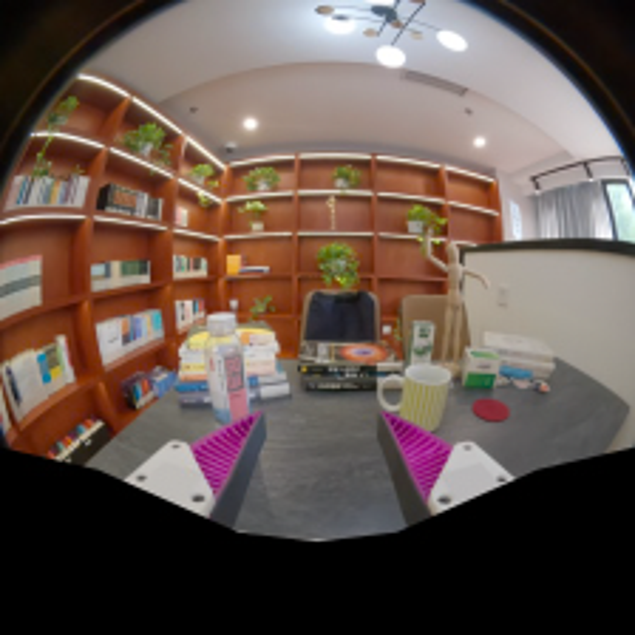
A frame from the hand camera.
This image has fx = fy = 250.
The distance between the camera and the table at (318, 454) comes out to 1.0 feet.
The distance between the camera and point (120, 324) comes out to 4.2 feet.
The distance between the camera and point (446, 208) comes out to 7.3 feet.
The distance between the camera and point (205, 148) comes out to 6.2 feet.
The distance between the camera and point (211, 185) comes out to 7.1 feet.
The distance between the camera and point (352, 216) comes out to 8.2 feet.
